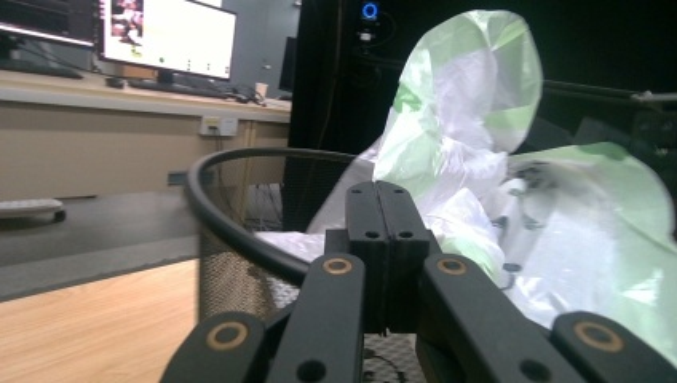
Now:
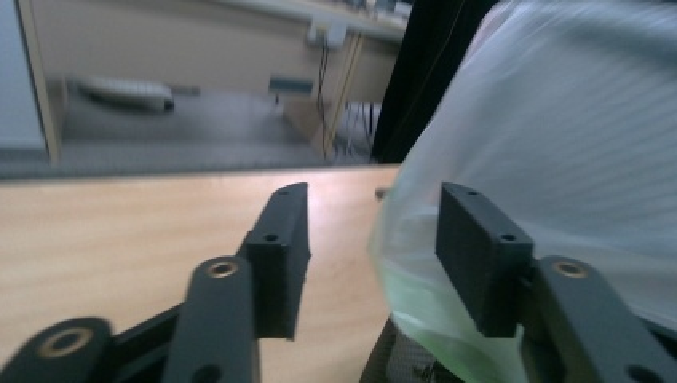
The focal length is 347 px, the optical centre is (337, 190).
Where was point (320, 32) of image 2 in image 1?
[211, 128]
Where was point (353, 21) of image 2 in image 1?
[243, 114]
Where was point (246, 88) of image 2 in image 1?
[143, 186]
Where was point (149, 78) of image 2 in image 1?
[28, 193]
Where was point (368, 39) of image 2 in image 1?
[260, 123]
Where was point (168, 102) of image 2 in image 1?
[58, 210]
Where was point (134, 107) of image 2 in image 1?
[16, 223]
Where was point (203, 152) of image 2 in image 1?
[102, 258]
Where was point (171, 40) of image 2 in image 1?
[53, 152]
